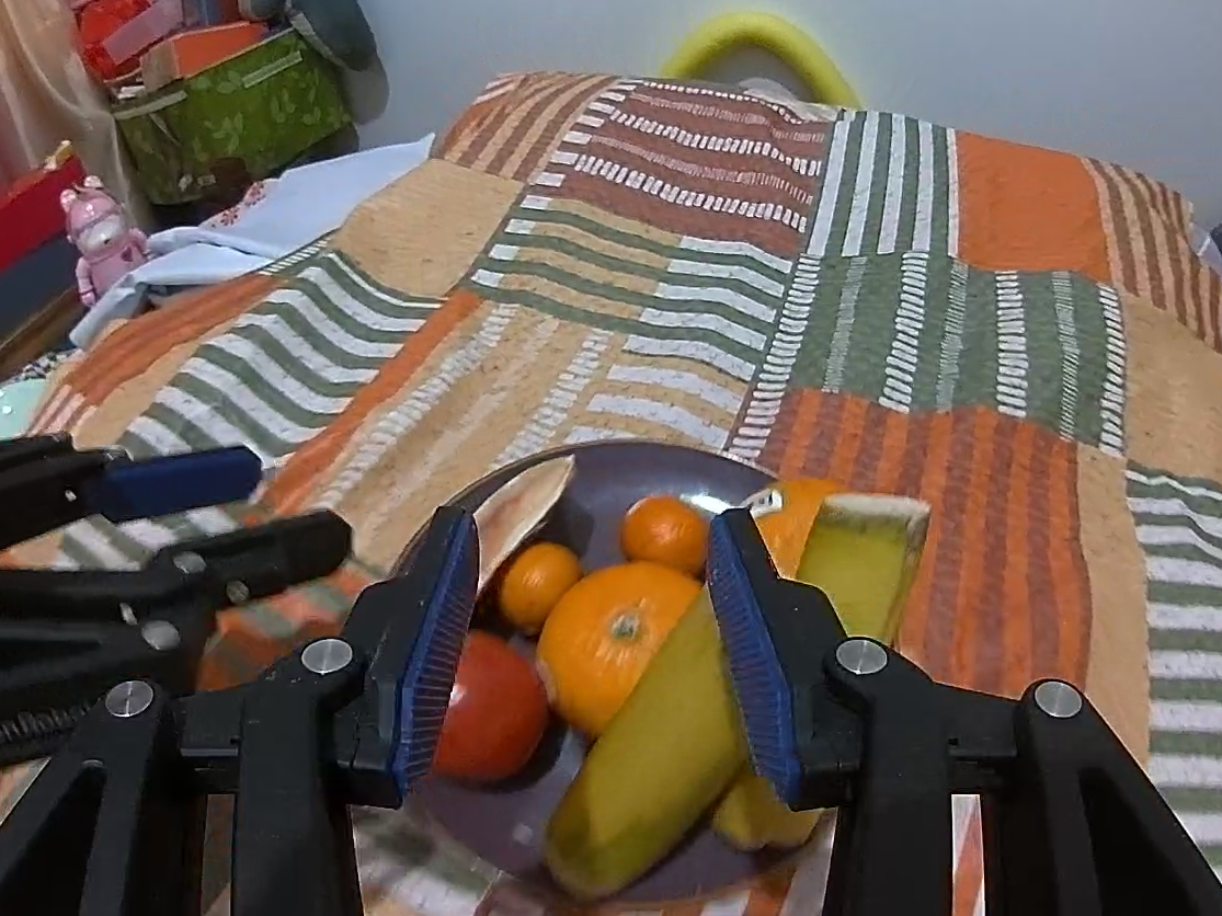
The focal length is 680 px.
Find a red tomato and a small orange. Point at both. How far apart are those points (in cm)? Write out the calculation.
Red tomato: pixel (494, 723), depth ≈ 18.3 cm
Small orange: pixel (543, 570), depth ≈ 23.3 cm
Difference in the image plane ≈ 3.7 cm
Depth difference = 23.3 − 18.3 = 5.0 cm
Distance = √(difference in the image plane² + depth difference²) = √(3.7² + 5.0²) = 6.2 cm
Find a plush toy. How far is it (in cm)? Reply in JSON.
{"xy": [99, 229], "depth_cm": 76.9}
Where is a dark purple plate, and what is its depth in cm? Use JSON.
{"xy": [500, 823], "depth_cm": 18.5}
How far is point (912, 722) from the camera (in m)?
0.062
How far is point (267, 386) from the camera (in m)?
0.359
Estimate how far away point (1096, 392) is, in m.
0.294
